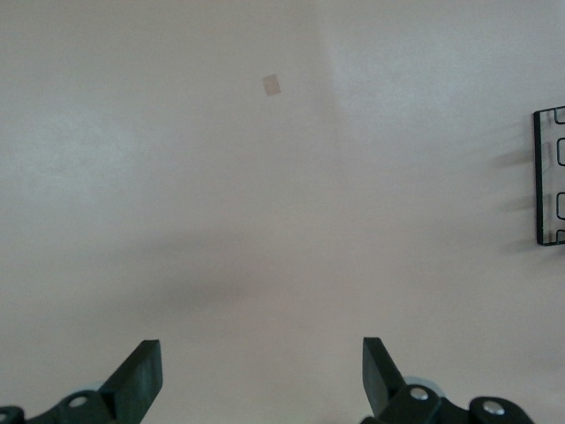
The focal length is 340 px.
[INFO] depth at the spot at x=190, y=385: 0.640 m
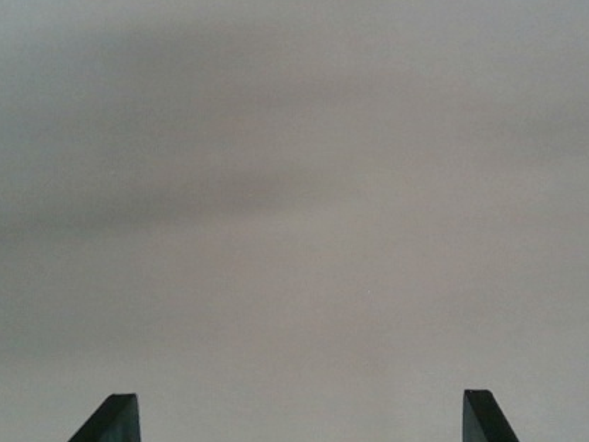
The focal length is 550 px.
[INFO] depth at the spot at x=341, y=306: 0.487 m
